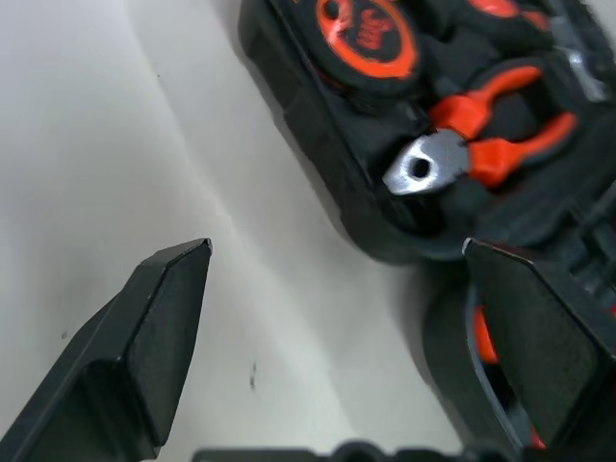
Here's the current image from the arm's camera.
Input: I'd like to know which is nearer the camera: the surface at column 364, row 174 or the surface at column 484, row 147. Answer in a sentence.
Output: The surface at column 364, row 174 is nearer the lens.
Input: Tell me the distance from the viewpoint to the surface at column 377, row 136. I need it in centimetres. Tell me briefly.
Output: Close to 14.1 cm.
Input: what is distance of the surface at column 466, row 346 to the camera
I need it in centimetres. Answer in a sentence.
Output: That's 12.8 cm.
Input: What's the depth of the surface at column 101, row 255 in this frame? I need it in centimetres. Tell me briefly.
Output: Maybe 11.3 cm.
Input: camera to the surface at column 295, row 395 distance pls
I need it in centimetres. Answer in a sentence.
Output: The depth is 12.3 cm.
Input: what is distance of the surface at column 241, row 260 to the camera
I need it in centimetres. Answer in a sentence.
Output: The depth is 13.0 cm.
